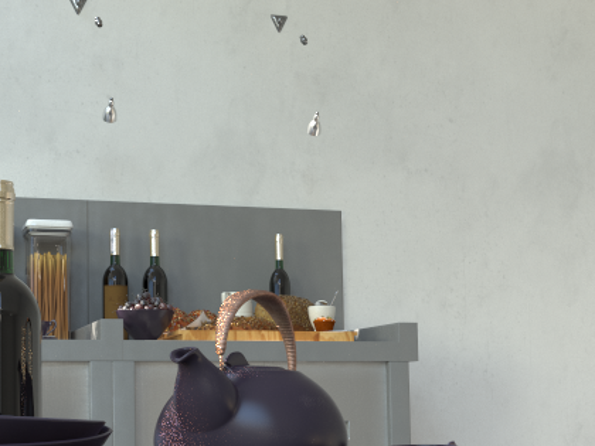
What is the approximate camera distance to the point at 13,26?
3.57 m

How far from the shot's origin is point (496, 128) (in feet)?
13.1

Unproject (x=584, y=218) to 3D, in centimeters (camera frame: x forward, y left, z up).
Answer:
(405, -94, 1)

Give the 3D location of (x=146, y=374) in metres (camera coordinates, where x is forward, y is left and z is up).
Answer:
(2.99, 0.37, -0.37)

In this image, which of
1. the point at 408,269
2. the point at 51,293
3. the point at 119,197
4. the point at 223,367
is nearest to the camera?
the point at 223,367

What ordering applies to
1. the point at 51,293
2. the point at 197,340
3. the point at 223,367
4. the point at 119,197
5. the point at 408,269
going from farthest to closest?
the point at 408,269 → the point at 119,197 → the point at 51,293 → the point at 197,340 → the point at 223,367

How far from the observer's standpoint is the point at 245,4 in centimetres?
379

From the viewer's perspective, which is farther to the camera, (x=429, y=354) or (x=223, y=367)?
(x=429, y=354)

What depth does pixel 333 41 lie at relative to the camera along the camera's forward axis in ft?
12.7

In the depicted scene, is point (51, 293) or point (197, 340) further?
point (51, 293)

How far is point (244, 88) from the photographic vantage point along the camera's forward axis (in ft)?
12.3

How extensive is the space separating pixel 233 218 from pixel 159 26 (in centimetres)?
60

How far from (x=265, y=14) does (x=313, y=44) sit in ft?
0.56

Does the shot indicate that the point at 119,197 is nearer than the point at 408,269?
Yes

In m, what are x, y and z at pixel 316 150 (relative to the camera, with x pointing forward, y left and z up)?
(3.80, -0.06, 0.22)

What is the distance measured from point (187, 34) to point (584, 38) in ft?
4.41

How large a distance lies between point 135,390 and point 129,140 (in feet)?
3.04

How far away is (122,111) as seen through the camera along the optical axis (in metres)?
3.63

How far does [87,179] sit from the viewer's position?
11.7 feet

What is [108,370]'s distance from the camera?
116 inches

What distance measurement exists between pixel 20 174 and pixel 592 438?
1.96 m

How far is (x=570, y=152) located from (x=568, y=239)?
0.95 feet

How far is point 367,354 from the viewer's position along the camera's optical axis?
3.15 metres
